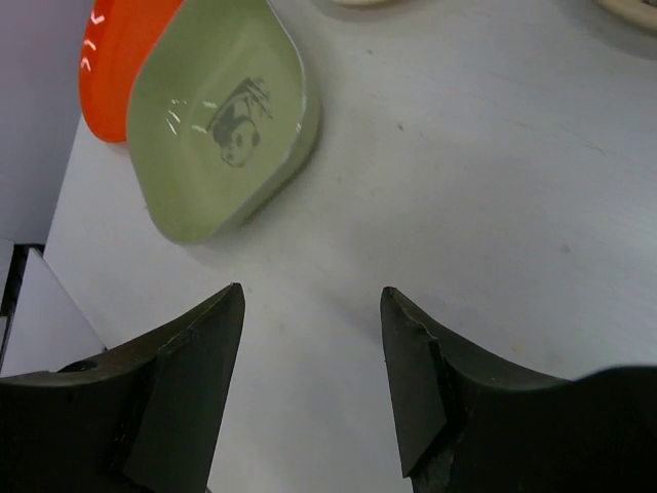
**Question:** hey which is further back, the point at column 47, row 178 or the point at column 264, row 426
Use a full sentence.
**Answer:** Ranking the point at column 47, row 178 and the point at column 264, row 426 by depth, the farther comes out as the point at column 47, row 178.

**Question:** hey which is further back, the point at column 363, row 285 or the point at column 210, row 31
Use a full sentence.
**Answer:** Ranking the point at column 363, row 285 and the point at column 210, row 31 by depth, the farther comes out as the point at column 210, row 31.

**Question:** hey which is further back, the point at column 290, row 454 or the point at column 136, row 450
Use a full sentence.
**Answer:** Ranking the point at column 290, row 454 and the point at column 136, row 450 by depth, the farther comes out as the point at column 290, row 454.

**Question:** how far away is the green plate located at column 221, row 114 from the camera in this shot
Measure in metres. Use a full sentence.
**Answer:** The picture puts the green plate located at column 221, row 114 at a depth of 0.278 metres.

